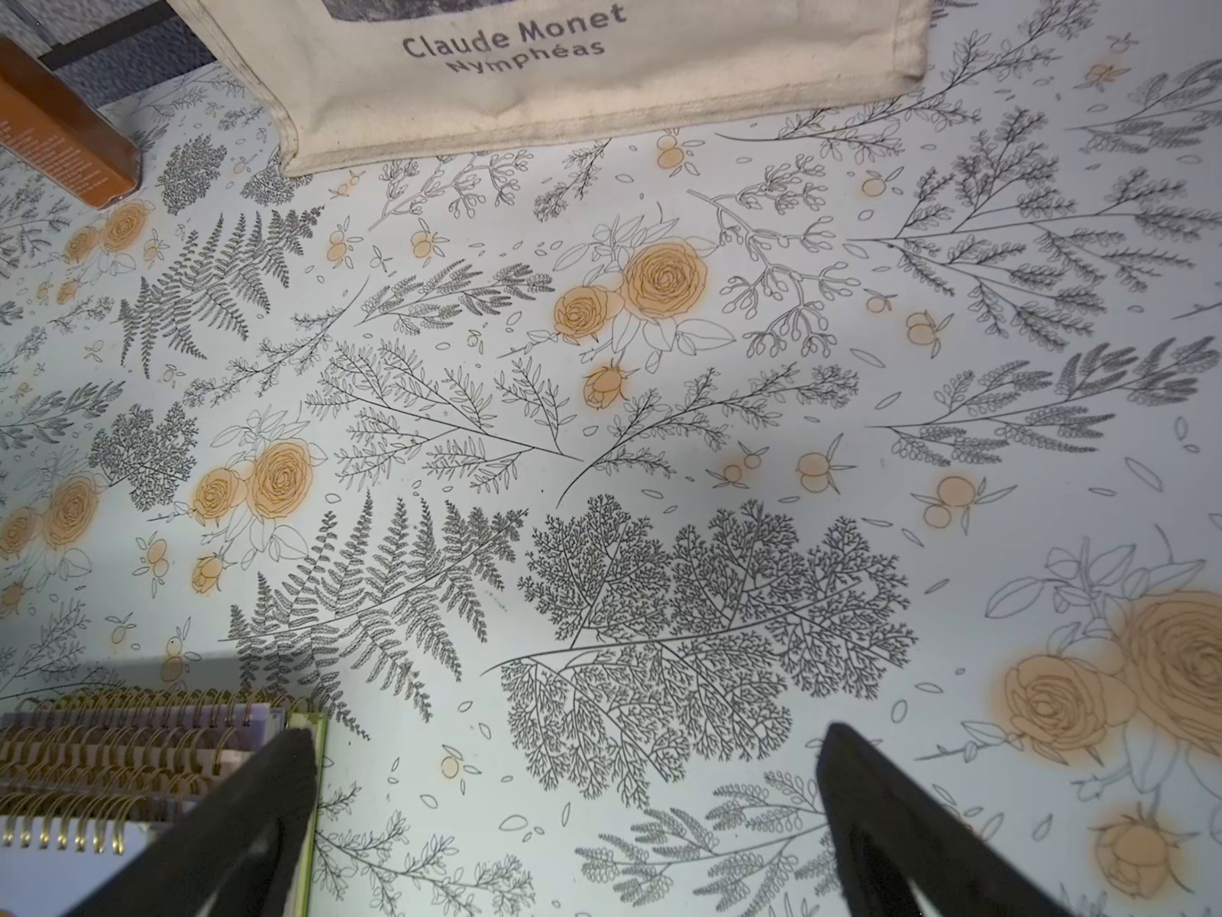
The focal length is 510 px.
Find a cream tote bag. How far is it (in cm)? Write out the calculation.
Position in the image: (375, 78)
Opposite edges: (247, 87), (914, 87)
Size in pixels = 914 - 247 = 667 px
True size ≈ 35.7 cm
Distance = focal length × true size / size in pixels = 510 × 35.7 / 667 = 27.3 cm
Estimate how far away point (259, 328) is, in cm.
30.2
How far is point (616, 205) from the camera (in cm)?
25.9
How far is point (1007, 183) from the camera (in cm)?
21.0
